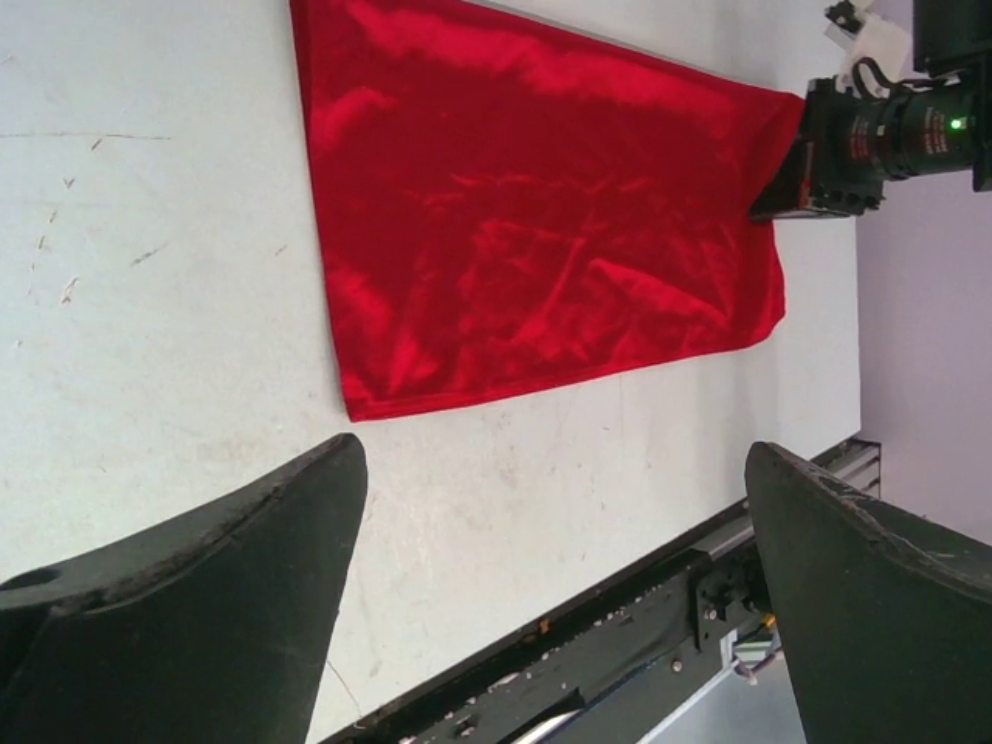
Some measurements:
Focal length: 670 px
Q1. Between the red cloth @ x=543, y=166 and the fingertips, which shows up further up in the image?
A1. the red cloth @ x=543, y=166

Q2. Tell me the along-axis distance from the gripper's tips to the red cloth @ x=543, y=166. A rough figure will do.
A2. 12 inches

